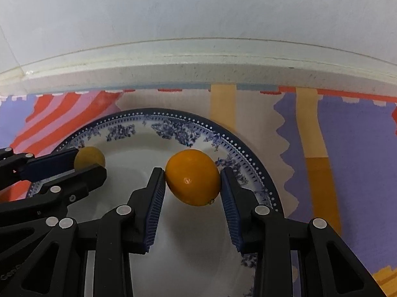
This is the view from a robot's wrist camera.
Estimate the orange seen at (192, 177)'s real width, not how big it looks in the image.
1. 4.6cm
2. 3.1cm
2
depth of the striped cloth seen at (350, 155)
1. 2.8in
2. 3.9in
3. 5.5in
3
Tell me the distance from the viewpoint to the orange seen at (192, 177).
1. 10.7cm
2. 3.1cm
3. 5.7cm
1
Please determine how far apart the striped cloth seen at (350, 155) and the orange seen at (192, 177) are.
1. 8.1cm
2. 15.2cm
2
